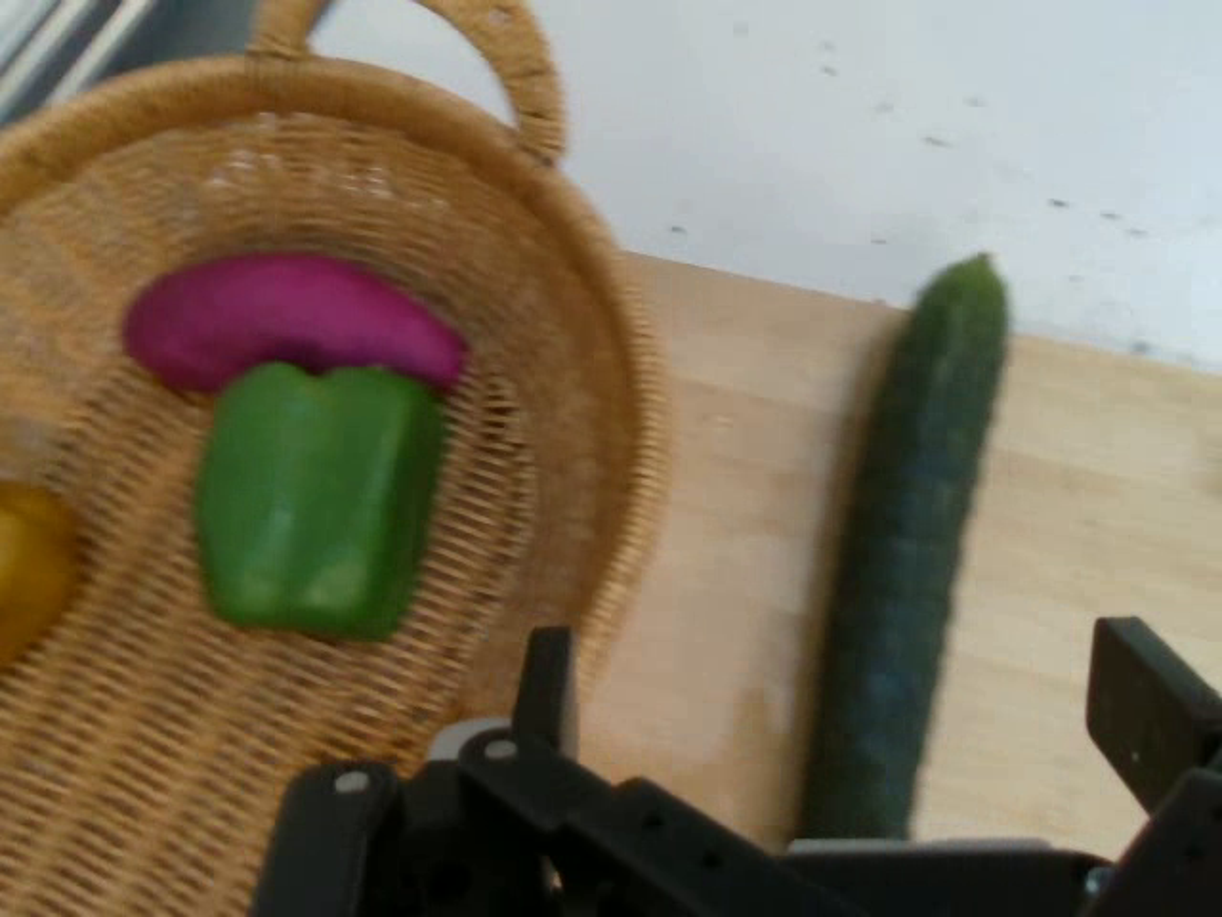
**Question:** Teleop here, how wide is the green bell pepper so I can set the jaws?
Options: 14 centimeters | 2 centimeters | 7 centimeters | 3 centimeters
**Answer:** 7 centimeters

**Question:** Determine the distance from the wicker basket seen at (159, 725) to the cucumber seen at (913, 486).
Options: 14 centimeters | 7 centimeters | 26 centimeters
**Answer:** 26 centimeters

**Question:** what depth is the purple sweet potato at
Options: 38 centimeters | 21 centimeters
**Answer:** 38 centimeters

